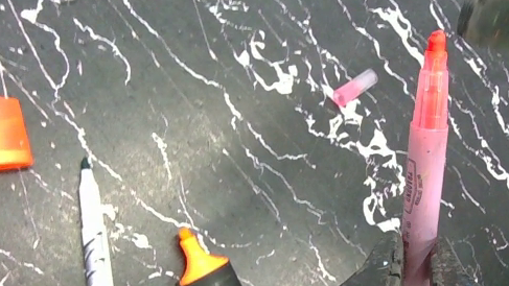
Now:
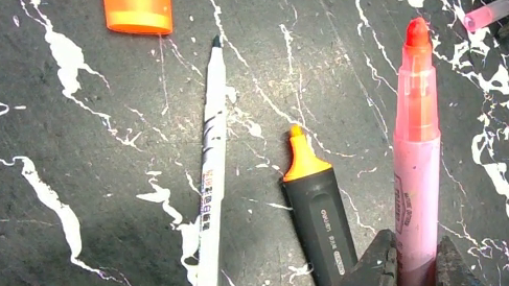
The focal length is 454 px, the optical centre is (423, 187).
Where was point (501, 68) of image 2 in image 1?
[377, 133]
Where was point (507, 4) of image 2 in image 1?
[371, 75]
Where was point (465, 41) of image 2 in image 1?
[338, 115]
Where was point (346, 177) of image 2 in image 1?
[245, 267]
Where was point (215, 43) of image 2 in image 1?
[84, 165]
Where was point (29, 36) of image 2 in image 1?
out of view
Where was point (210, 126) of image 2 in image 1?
[91, 249]
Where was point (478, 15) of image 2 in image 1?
[346, 89]
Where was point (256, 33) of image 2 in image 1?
[127, 147]
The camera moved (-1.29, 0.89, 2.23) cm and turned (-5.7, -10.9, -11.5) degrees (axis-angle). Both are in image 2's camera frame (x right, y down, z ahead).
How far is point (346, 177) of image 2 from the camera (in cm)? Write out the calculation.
Match in image 1: (245, 267)
Lens distortion: small
Corrected for the turn = (245, 267) rotated by (5.7, 10.9, 11.5) degrees = (332, 192)
Parallax in y = 192 − 177 = 15 px
Pixels from centre = 192 − 187 = 5 px
Depth = (focal length × move down − pixels from centre × move ahead) ÷ parallax = (454 × 0.89 − 5 × 2.23) ÷ 15 = (404.06 − 11.15) ÷ 15 = 392.91 ÷ 15 = 26.2 cm
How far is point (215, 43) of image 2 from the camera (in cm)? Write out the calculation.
Match in image 1: (84, 165)
Lens distortion: too large to triangulate
Depth by eye ≈ 22.7 cm
